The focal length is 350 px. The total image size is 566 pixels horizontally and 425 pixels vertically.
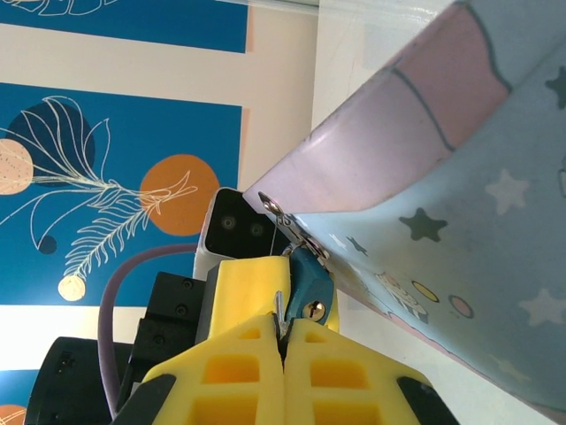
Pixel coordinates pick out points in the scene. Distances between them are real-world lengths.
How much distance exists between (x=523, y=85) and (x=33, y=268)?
796 mm

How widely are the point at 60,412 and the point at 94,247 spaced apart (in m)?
0.54

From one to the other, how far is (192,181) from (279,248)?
0.51m

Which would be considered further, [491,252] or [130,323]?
[130,323]

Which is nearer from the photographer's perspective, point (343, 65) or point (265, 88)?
point (343, 65)

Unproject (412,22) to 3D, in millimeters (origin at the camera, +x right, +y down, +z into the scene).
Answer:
(114, -165, 299)

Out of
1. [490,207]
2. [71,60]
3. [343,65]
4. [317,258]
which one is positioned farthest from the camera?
[71,60]

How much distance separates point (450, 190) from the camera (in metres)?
0.05

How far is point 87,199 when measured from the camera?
26.12 inches

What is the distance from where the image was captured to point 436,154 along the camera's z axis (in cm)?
5.0

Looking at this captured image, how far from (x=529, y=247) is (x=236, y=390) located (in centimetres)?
5.3

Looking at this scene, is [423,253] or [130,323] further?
[130,323]

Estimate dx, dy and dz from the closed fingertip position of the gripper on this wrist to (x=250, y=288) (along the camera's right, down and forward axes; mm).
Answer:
(-12, -7, 29)

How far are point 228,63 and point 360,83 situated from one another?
37.5 cm

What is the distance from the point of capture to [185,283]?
18.4 centimetres

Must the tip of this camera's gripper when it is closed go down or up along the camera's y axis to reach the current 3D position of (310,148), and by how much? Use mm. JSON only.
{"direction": "up", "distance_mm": 44}

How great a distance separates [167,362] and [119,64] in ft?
2.41

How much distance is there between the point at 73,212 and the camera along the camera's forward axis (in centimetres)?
66.0

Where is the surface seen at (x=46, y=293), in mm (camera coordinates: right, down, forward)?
(-448, 154, 657)

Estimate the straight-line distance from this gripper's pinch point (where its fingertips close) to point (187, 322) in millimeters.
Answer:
96

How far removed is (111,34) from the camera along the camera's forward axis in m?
0.66

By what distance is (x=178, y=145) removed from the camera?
0.69 metres

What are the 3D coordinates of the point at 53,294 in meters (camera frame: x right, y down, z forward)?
(-0.436, 0.157, 0.659)

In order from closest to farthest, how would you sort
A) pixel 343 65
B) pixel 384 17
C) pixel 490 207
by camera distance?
1. pixel 490 207
2. pixel 384 17
3. pixel 343 65

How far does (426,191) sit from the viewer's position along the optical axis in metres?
0.05

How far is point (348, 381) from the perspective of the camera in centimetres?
7.3

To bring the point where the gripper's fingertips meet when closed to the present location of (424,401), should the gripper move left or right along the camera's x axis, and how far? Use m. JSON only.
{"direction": "right", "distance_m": 0.023}
